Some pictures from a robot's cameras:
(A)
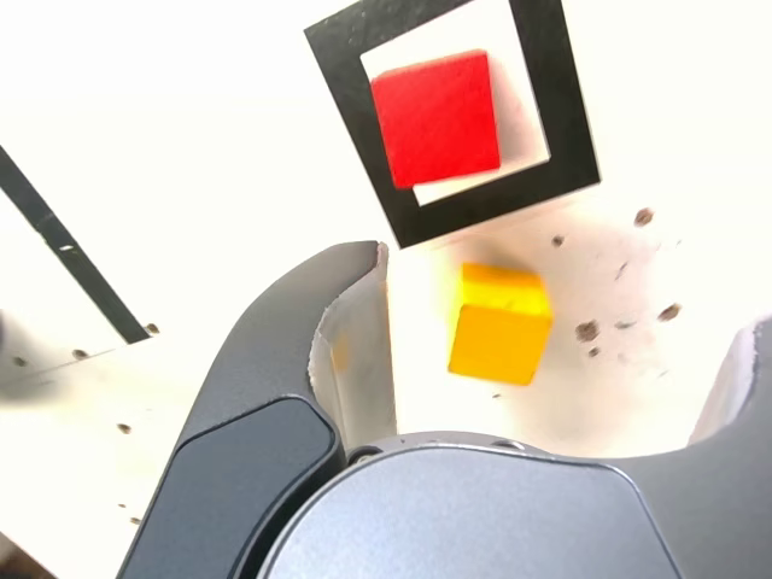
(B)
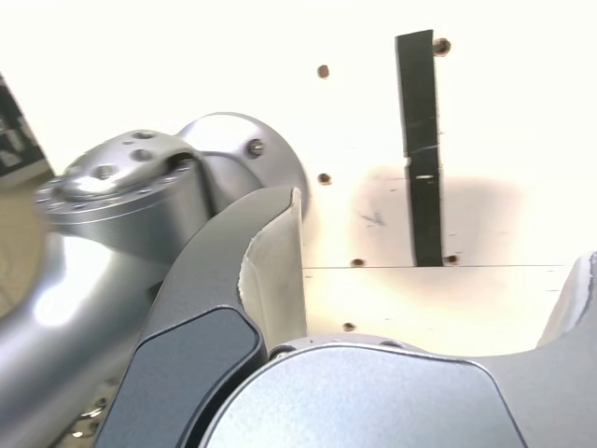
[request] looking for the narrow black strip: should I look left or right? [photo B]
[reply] Right
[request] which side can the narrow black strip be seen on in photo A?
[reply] Left
